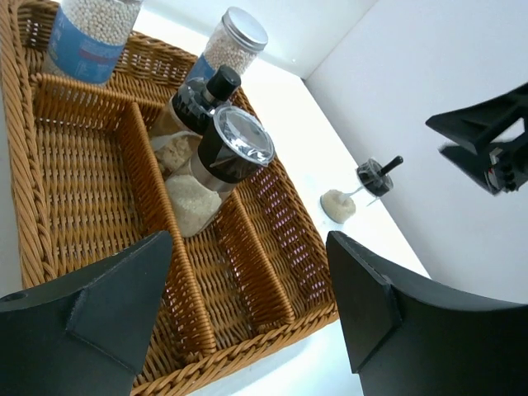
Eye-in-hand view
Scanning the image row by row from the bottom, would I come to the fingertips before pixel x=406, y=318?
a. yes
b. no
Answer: b
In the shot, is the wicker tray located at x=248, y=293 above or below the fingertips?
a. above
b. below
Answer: b
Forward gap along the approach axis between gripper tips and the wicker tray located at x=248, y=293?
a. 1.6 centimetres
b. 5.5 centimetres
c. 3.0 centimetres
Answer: b
